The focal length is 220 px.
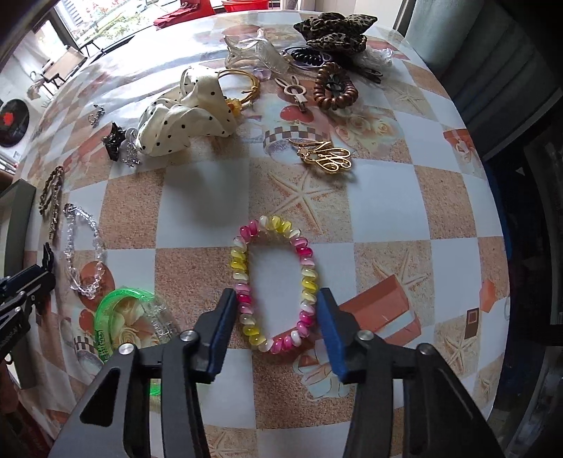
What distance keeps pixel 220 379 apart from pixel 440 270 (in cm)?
17.4

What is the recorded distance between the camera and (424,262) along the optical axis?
0.13 metres

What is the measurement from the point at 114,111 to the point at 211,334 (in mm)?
265

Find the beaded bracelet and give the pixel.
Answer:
(272,285)

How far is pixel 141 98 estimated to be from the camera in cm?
16.8

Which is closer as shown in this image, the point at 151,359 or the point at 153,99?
the point at 151,359

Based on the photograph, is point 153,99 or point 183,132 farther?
point 153,99

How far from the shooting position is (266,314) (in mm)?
124

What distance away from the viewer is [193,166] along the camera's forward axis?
14.5 cm

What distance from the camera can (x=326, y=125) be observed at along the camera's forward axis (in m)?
0.15

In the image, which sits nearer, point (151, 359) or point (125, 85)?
point (151, 359)

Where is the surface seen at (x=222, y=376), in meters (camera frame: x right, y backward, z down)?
(-0.034, -0.115, 0.086)

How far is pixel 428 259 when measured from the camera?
13.0 cm

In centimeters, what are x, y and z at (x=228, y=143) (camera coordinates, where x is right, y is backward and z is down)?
(-3.5, -14.9, -7.3)

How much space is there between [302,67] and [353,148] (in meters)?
0.11

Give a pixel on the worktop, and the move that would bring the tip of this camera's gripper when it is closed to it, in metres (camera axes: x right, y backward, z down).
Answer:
(387, 218), offset (0.076, -0.007, -0.052)

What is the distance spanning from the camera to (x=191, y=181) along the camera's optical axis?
0.14 meters

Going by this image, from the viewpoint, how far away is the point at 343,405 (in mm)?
109

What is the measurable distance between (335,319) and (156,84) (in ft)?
0.93
